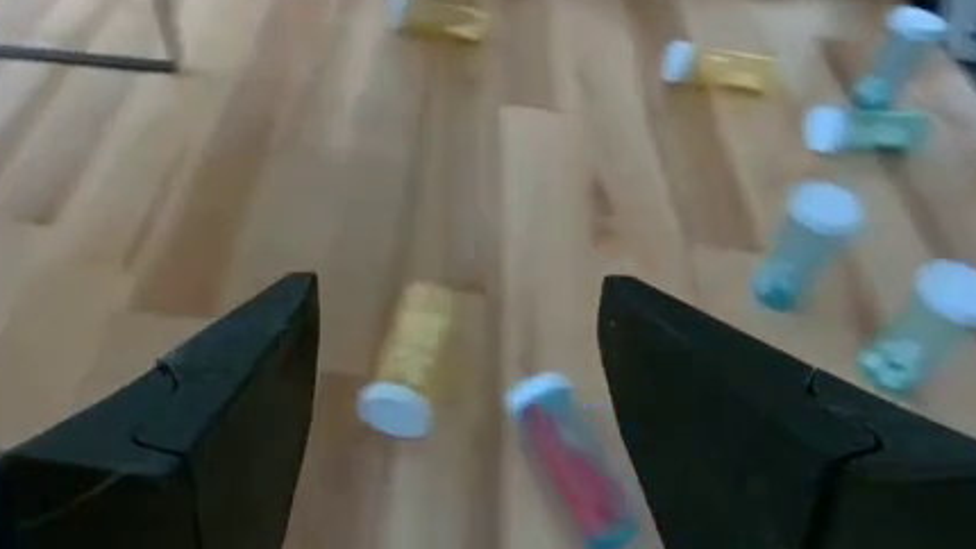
Sweeping upward from the bottom border of the picture, would the white cap at (958,291) be reached after the yellow bottle at (393,402)?
Answer:
yes
For the white cap at (958,291) to come late in a sideways sweep across the picture, which side should the sweep start on, left or right?
Answer:
left
From the camera's view, which side of the white cap at (958,291) should I push, left or right, to slide it away from the yellow bottle at (393,402)?
Answer:
left
If a printer prints this photo starting from its bottom edge, which of the yellow bottle at (393,402) or the white cap at (958,291) gets printed first?
Answer:
the yellow bottle
